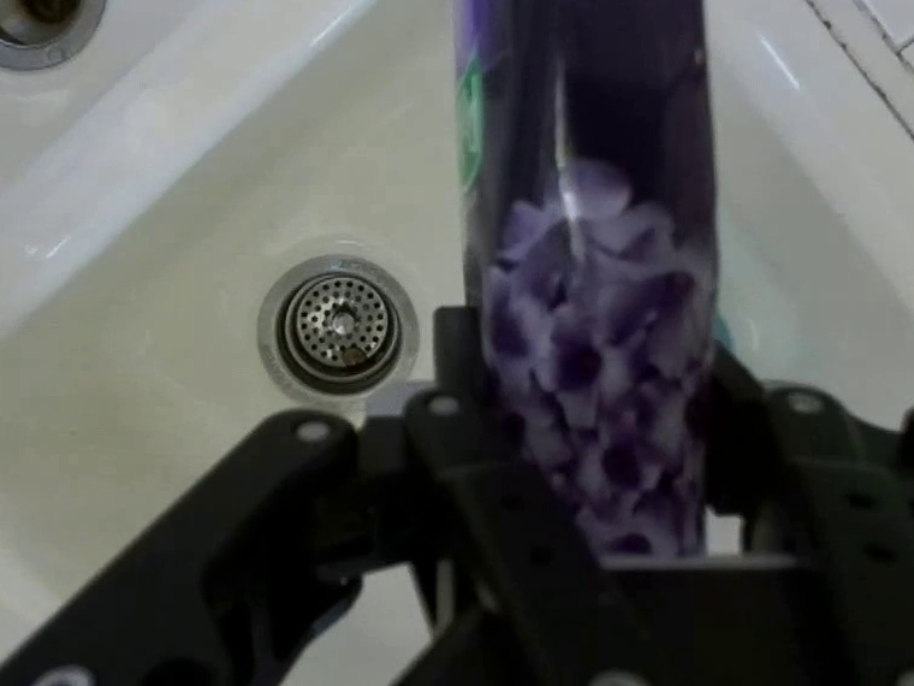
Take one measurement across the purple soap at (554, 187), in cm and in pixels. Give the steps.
Real span ≈ 3.7 cm
Edge pixels: (464, 191), (713, 181)
Span in the image = √((713 − 464)² + (191 − 181)²) = 249 px
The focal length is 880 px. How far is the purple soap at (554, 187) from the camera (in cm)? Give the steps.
Depth = focal length × real span / span in the image = 880 × 3.7 / 249 = 13.1 cm
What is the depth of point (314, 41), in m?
0.423
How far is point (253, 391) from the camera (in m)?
0.625
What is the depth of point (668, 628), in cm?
8.7
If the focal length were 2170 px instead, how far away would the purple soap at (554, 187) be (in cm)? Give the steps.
Depth = focal length × real span / span in the image = 2170 × 3.7 / 249 = 32.2 cm
